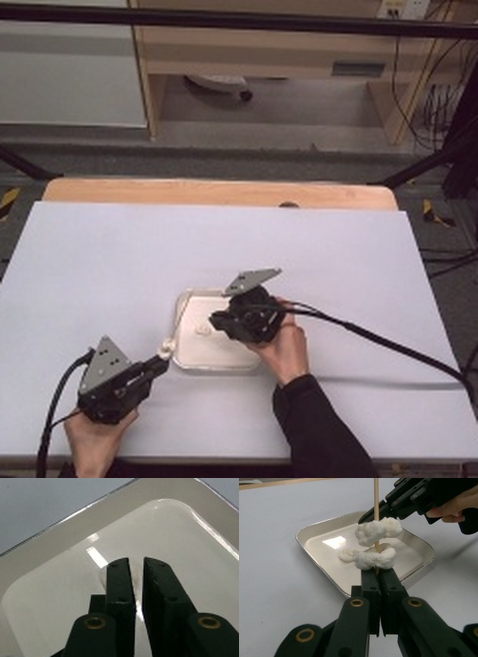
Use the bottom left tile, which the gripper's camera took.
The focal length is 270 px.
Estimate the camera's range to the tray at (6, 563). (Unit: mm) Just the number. 148
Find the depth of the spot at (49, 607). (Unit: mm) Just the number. 147
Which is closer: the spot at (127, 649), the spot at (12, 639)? spot at (127, 649)
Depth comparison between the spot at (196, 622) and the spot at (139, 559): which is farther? spot at (139, 559)
